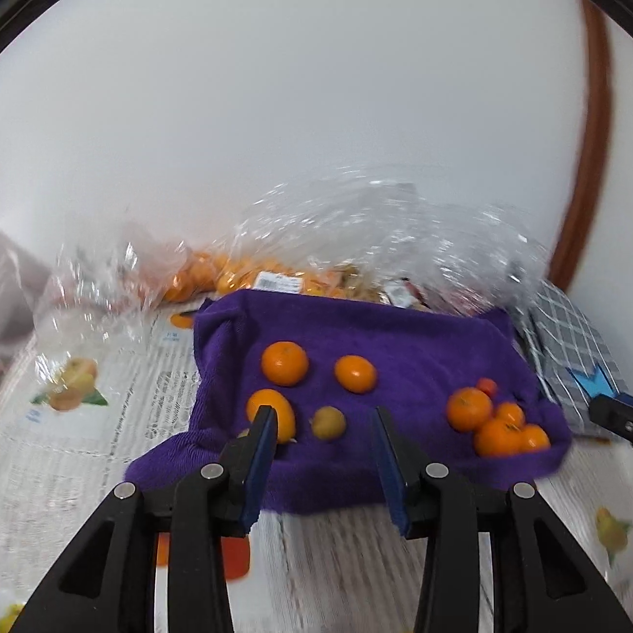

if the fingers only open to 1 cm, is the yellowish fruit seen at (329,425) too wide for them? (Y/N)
Y

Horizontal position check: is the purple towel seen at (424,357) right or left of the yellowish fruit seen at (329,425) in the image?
Right

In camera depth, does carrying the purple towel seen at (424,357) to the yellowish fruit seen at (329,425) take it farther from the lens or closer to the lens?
Closer

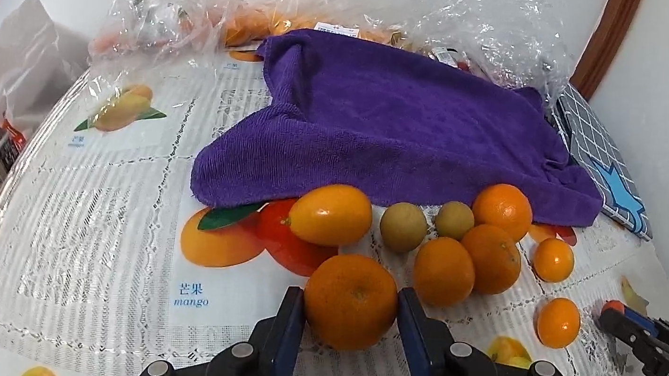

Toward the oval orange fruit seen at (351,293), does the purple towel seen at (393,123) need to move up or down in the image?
Down

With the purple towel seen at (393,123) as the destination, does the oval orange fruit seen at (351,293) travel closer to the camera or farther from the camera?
Farther

